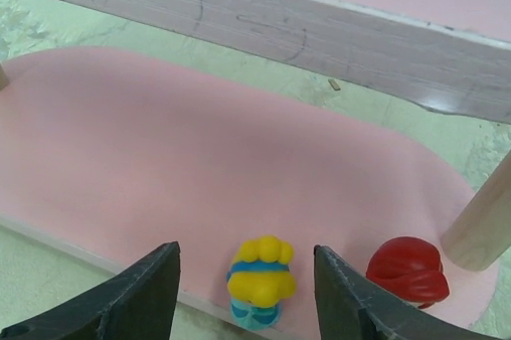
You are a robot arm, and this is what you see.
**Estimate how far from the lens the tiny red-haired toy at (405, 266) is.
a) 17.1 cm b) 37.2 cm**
a)

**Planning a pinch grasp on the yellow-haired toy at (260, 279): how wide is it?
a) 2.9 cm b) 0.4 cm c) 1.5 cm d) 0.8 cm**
a)

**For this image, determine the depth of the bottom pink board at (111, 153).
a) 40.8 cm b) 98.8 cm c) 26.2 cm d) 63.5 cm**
c)

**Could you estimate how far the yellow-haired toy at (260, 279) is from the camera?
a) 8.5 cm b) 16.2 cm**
b)

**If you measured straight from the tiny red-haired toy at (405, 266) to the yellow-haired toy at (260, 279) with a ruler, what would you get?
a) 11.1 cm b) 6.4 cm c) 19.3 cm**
b)

